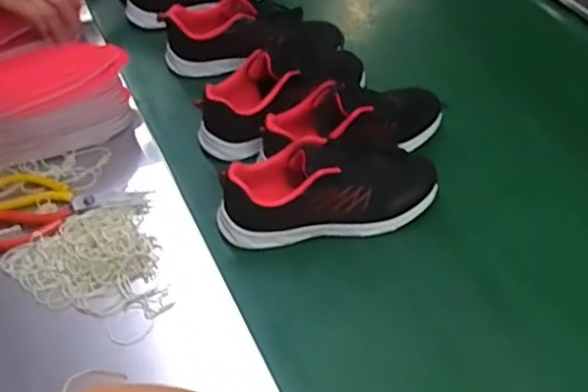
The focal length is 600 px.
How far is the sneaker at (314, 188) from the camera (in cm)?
70.8
